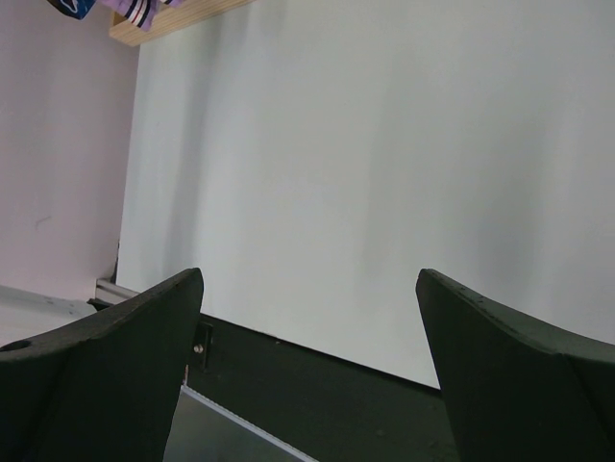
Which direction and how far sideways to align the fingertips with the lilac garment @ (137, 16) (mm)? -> 201 millimetres to the left
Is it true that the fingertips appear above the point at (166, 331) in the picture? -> yes
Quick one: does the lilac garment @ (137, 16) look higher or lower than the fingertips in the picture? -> higher
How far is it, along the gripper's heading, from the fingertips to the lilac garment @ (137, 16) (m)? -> about 0.39 metres
